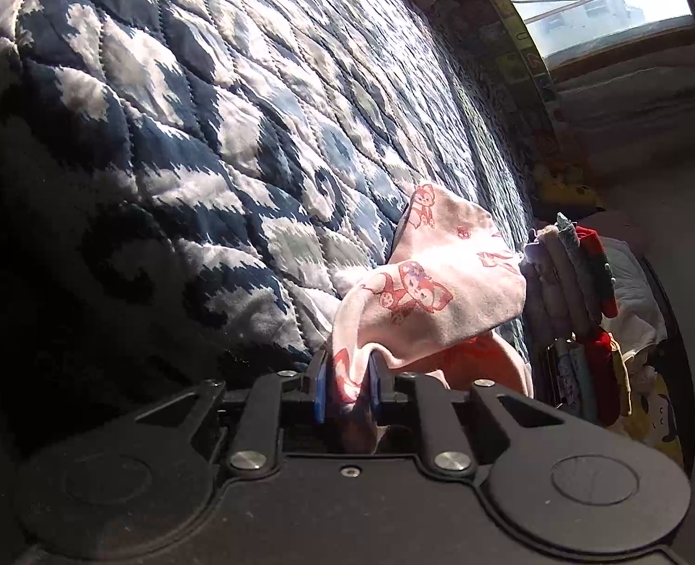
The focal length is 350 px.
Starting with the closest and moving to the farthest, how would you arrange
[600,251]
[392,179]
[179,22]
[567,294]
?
[179,22] → [392,179] → [600,251] → [567,294]

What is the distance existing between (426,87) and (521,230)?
0.595 meters

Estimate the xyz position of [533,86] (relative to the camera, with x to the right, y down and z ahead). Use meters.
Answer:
(0.989, -1.041, 1.431)

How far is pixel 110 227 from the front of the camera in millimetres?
116

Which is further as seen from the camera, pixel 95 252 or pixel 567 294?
pixel 567 294

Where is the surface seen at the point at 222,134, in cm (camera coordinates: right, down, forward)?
(-6.2, -7.3, 15.2)

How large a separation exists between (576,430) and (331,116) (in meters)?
0.243

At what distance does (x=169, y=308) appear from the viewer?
0.136 m

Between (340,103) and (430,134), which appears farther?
(430,134)

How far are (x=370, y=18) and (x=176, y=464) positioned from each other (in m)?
0.558

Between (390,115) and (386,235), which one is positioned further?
(390,115)

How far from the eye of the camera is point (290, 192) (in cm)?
18.4

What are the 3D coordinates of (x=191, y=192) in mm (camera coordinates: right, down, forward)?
(-67, -39, 135)

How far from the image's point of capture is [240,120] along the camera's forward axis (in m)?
0.160

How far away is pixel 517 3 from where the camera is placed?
1119 millimetres

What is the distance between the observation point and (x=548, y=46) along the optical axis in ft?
4.255

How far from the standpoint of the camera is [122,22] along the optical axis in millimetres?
106

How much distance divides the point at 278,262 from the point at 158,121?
0.296 feet

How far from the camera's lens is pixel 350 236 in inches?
8.82

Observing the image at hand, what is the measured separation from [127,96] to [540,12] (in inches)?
76.07

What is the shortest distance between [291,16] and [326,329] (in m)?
0.255

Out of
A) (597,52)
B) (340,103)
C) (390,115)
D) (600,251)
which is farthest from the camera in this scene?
(597,52)

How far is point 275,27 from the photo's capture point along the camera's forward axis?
0.206 metres
